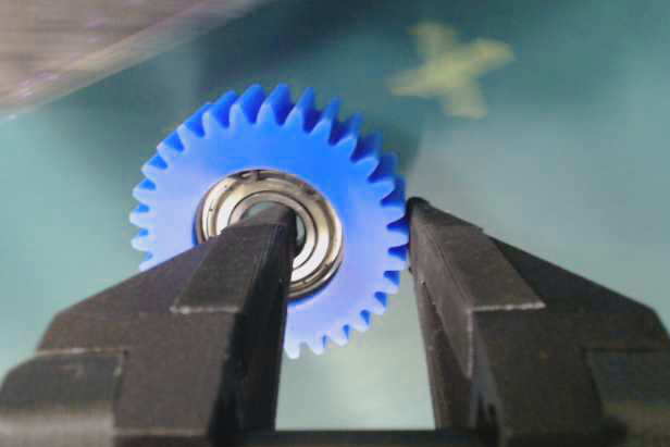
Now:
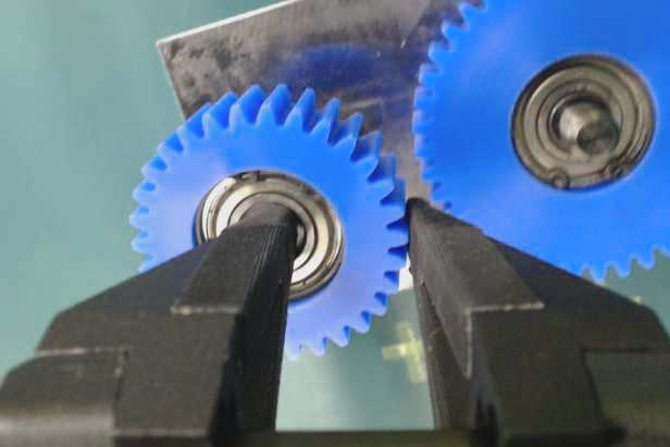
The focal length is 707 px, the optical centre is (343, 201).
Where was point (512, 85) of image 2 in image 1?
out of view
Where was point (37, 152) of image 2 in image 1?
out of view
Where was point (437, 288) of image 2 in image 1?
on the gripper
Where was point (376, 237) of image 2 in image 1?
moved
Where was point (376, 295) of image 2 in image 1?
moved
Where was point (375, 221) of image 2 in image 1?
moved
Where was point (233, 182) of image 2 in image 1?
moved
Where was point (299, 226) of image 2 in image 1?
moved
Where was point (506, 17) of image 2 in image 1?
out of view
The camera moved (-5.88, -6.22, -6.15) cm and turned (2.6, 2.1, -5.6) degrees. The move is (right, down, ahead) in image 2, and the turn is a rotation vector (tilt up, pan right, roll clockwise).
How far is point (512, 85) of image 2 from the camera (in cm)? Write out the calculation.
Same point in image 1: out of view, so can't triangulate
Estimated depth ≈ 17.2 cm
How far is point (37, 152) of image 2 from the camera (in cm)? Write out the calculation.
Same point in image 1: out of view, so can't triangulate
Estimated depth ≈ 26.1 cm
